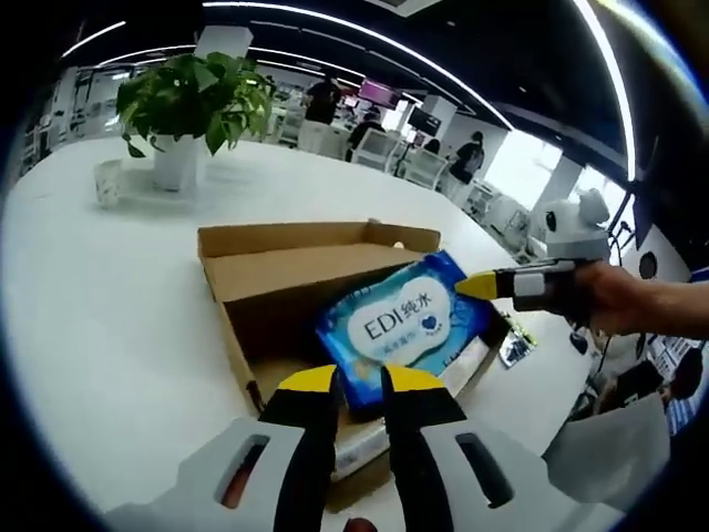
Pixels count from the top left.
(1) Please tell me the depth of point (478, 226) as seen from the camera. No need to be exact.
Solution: 102 cm
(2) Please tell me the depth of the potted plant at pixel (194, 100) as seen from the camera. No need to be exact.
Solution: 24 cm
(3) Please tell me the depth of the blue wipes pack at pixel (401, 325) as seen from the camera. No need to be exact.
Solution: 21 cm
